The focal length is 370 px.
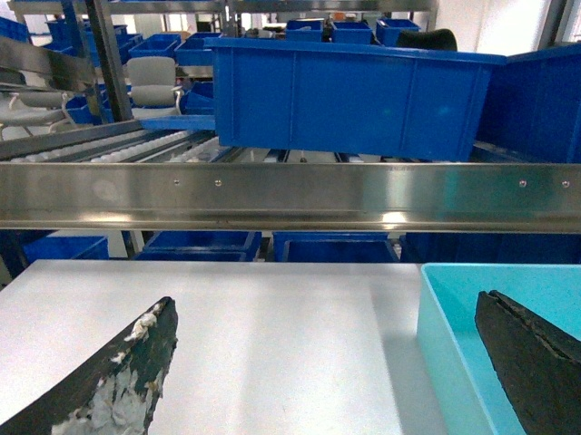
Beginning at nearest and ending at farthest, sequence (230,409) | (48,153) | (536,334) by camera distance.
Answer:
(536,334)
(230,409)
(48,153)

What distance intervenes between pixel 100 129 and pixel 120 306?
685 millimetres

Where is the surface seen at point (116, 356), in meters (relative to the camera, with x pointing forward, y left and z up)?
(0.073, 0.036, -0.026)

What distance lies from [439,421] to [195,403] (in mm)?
243

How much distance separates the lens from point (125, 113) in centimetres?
118.2

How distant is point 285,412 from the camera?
0.362 m

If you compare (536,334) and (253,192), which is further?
(253,192)

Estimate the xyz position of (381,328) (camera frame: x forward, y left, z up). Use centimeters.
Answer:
(45.9, -10.8, -13.1)

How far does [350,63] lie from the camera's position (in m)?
0.572

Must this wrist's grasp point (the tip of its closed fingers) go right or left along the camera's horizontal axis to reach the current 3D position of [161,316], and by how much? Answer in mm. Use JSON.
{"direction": "left", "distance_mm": 41}

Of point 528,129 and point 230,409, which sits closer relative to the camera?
point 230,409

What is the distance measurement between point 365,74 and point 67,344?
22.21 inches

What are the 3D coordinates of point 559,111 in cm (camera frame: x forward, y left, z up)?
(52.2, -38.1, 16.4)

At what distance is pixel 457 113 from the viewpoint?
597 millimetres

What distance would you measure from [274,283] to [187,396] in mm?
206

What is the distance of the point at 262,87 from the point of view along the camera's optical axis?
595mm

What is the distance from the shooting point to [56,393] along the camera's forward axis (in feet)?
0.209

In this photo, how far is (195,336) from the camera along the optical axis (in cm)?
45.5

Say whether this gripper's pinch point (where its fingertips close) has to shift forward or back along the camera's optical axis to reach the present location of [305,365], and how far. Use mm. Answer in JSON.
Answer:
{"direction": "forward", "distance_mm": 312}

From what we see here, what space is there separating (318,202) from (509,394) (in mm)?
422

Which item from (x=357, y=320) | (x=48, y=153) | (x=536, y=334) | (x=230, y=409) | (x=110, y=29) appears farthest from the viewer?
(x=110, y=29)

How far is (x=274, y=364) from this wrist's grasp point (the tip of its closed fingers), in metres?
0.345

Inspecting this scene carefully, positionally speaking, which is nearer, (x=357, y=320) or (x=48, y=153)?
(x=357, y=320)

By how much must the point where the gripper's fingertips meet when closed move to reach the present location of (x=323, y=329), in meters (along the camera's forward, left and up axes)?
(0.362, -0.026, -0.111)

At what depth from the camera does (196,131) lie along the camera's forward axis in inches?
43.98

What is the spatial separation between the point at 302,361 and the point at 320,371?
2.5 cm

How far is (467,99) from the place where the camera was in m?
0.587
